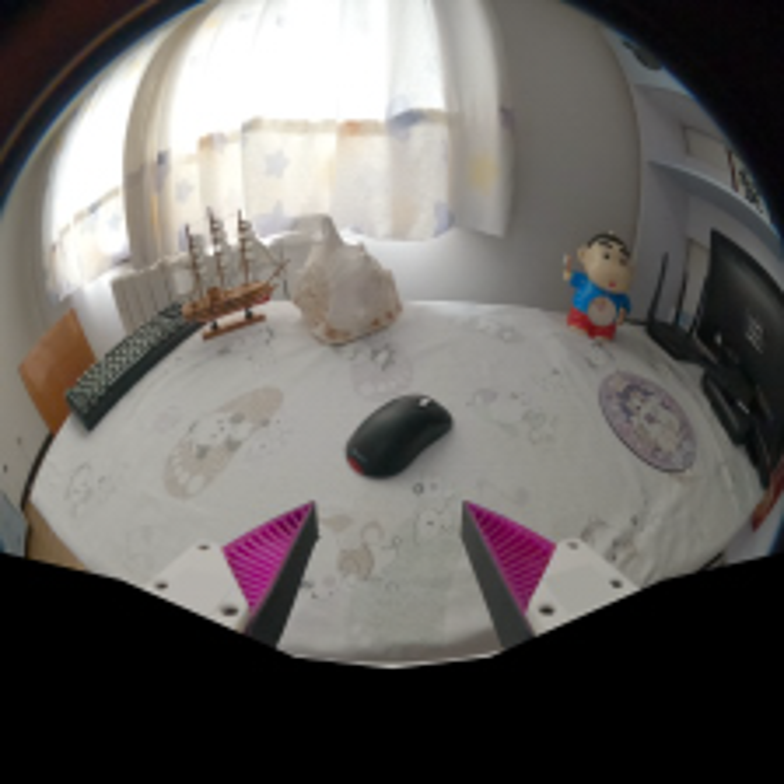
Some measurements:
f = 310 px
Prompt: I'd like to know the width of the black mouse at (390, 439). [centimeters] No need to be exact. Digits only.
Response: 6

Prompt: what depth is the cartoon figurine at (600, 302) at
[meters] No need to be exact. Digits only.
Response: 0.48

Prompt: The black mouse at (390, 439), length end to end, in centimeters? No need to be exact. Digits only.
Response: 11

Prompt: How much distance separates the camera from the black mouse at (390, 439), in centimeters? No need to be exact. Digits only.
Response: 30

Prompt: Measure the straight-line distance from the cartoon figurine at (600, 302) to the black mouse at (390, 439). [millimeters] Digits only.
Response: 500

